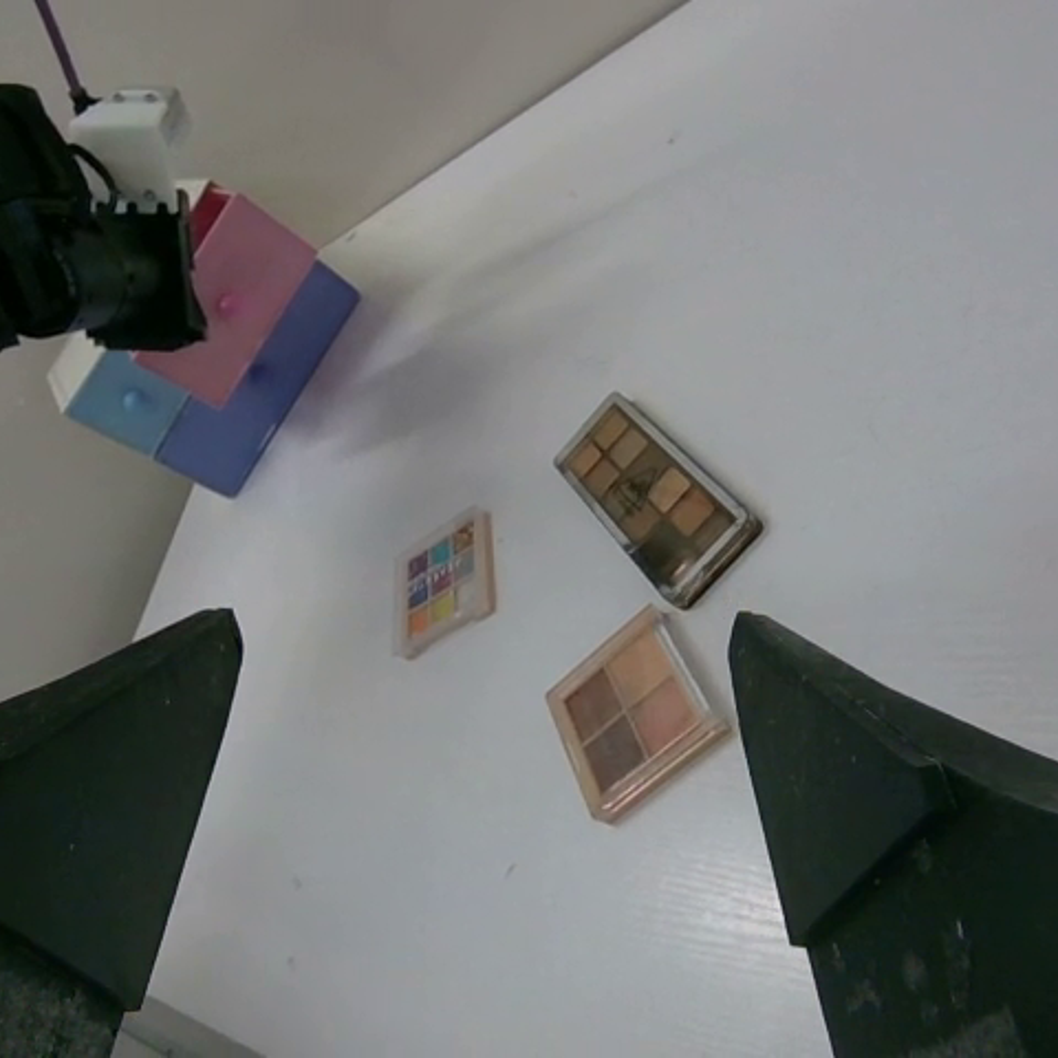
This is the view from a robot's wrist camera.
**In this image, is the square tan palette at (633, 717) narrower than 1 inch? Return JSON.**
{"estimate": false}

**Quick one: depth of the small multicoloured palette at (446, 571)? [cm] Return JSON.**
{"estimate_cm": 50.4}

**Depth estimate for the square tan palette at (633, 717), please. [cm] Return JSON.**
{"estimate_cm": 36.2}

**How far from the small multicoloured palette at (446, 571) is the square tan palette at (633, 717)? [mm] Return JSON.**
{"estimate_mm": 175}

